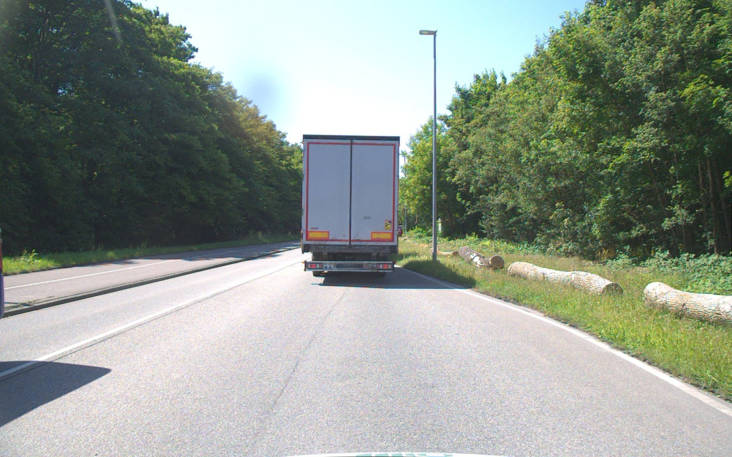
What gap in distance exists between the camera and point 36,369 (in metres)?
6.67

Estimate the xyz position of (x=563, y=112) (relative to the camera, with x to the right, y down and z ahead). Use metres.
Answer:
(6.48, -3.61, 20.82)

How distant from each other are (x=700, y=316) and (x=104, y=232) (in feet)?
111

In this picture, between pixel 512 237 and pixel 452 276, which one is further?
pixel 512 237

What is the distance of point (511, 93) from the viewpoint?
35216 millimetres

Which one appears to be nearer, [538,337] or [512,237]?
[538,337]

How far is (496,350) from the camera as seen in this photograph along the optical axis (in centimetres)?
757

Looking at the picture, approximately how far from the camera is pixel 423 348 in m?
7.76

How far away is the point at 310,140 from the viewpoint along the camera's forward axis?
1566 centimetres

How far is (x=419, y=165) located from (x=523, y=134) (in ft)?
83.6

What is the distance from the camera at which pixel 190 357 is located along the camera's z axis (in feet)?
23.7

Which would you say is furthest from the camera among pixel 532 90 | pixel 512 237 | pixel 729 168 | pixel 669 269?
pixel 512 237

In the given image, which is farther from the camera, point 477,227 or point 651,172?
point 477,227

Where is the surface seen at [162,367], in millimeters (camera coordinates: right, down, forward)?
(-2294, 1489, 6728)

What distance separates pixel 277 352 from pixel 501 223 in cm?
3755

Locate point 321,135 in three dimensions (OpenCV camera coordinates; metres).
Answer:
(-1.28, -2.17, 15.70)

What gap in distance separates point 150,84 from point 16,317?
102 feet

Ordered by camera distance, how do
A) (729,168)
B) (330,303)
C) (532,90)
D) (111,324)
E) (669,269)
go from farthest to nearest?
(532,90) → (729,168) → (669,269) → (330,303) → (111,324)

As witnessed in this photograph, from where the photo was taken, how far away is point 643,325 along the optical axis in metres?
7.90

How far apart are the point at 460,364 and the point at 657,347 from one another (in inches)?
91.6

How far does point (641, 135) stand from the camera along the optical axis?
18.0 m

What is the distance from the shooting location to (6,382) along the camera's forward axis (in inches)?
241

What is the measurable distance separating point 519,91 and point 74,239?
85.0ft
